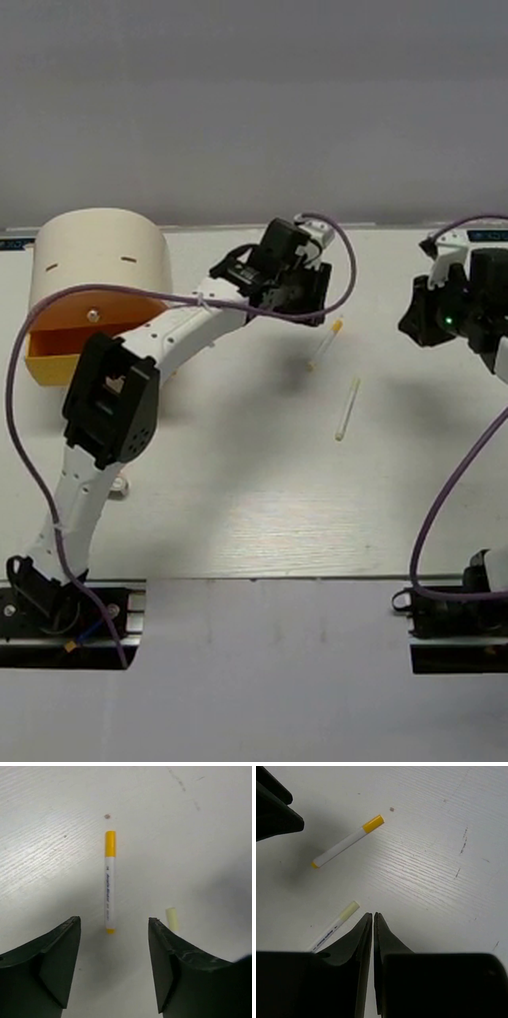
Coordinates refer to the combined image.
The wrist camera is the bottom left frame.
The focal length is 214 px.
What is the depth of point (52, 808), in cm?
23.7
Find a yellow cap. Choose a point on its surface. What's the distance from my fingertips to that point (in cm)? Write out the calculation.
Where the fingertips would meet: pixel (113, 922), depth ~ 14.9 cm
Yellow cap: pixel (110, 844), depth ~ 25.5 cm
Forward = object depth - fingertip depth = 25.5 - 14.9 = 10.6 cm
Right of the fingertips ~ -0.7 cm
Down from the fingertips ~ -8.1 cm
Distance = sqrt(forward**2 + right**2 + down**2) = sqrt(10.6**2 + (-0.7)**2 + (-8.1)**2) = 13.4 cm
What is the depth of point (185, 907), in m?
0.294
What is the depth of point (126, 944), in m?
0.274
